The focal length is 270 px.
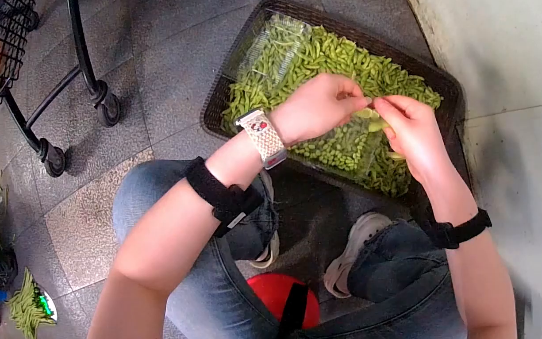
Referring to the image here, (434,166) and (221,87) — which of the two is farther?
(221,87)

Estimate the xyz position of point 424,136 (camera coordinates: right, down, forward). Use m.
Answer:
(0.162, -0.038, 0.256)

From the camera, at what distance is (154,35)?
2.494ft

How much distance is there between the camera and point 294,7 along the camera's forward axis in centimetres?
63.7

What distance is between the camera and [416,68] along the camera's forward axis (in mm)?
655

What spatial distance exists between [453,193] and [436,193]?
21 mm

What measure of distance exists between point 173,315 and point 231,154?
27.1 cm

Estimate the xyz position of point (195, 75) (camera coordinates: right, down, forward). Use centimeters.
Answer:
(-23.1, -27.1, 74.7)

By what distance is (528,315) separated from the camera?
0.461 m

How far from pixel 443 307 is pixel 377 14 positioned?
829 millimetres

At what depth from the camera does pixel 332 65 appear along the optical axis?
666 mm

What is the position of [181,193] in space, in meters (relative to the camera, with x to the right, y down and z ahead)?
(-0.082, 0.020, 0.236)

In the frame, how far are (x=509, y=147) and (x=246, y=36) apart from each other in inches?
29.37

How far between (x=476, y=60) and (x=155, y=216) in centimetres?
77.7

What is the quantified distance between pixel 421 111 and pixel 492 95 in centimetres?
48.7

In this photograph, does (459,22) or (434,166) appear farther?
(459,22)

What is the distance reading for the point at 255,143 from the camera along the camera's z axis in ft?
0.771

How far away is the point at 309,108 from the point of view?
24.5 cm

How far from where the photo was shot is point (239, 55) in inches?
25.96

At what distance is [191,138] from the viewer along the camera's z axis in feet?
2.438
